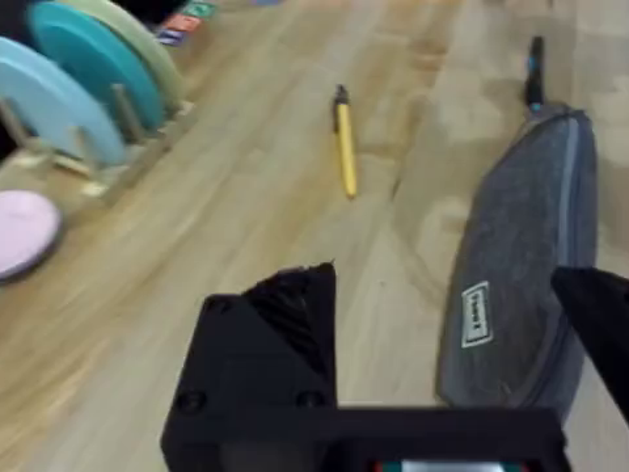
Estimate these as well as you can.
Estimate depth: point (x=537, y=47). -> 52.0 cm
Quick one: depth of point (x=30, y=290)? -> 33.3 cm
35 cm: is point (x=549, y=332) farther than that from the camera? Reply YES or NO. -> NO
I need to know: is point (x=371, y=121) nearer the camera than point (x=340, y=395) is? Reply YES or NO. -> NO
